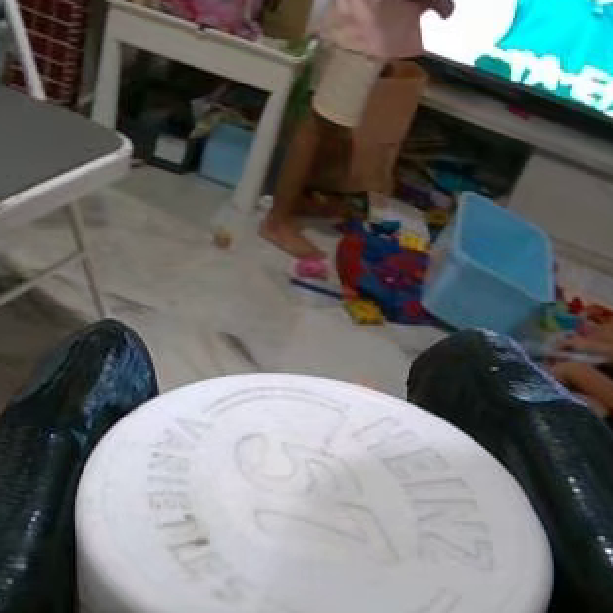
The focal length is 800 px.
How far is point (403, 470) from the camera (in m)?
0.066
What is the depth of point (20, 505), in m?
0.062
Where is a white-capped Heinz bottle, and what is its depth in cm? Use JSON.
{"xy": [313, 549], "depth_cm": 6.0}
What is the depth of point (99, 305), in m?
1.360
